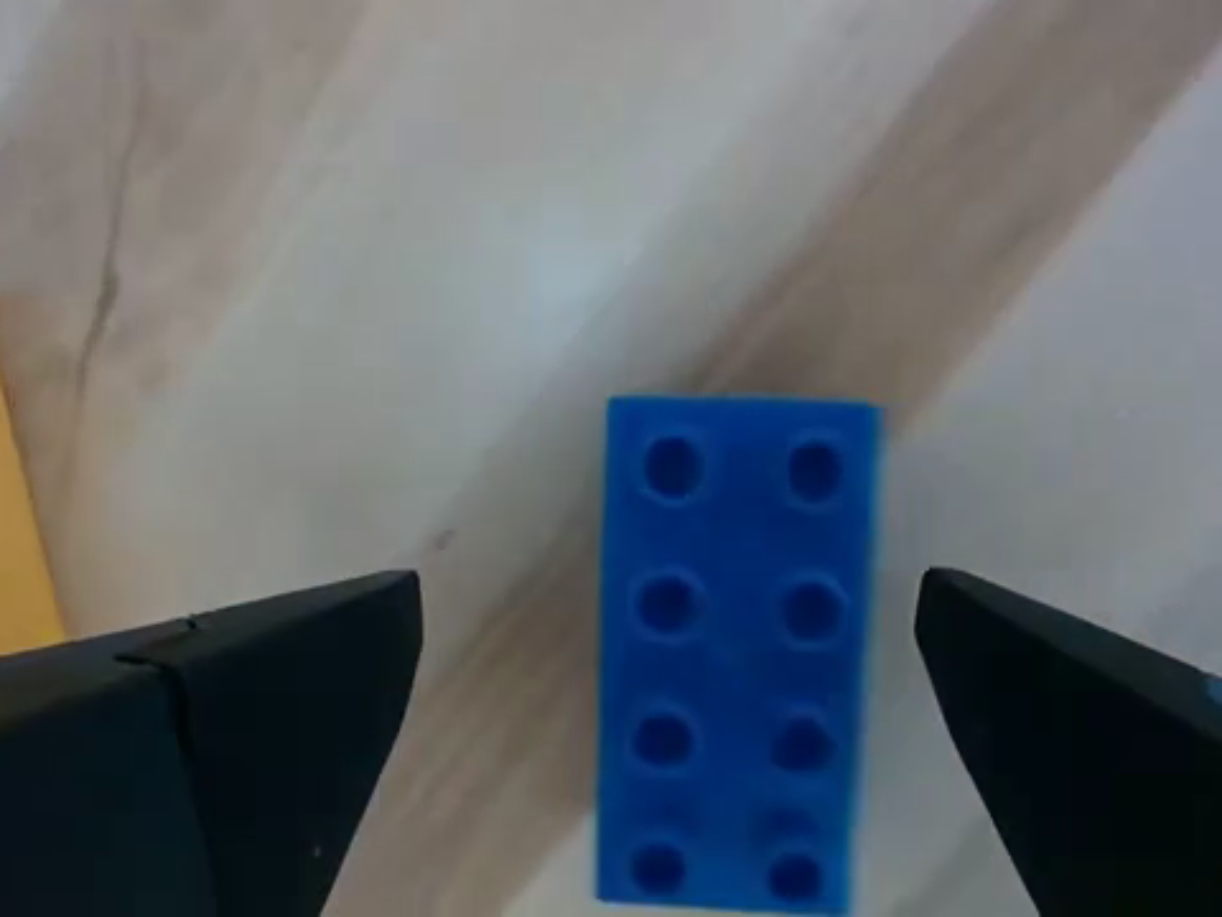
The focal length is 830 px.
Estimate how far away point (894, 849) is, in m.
0.129
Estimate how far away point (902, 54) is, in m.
0.118
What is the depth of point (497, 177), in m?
0.125
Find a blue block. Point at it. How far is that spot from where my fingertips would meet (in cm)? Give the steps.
Where the fingertips would meet: at (667, 609), depth ≈ 11.0 cm
Blue block: at (739, 472), depth ≈ 10.0 cm
Ahead = object depth - fingertip depth = 10.0 - 11.0 = -1.0 cm
Right of the fingertips ≈ 0.8 cm
Down from the fingertips ≈ -1.8 cm
Distance = sqrt(ahead^2 + right^2 + down^2) = sqrt((-1.0)^2 + 0.8^2 + (-1.8)^2) = 2.2 cm
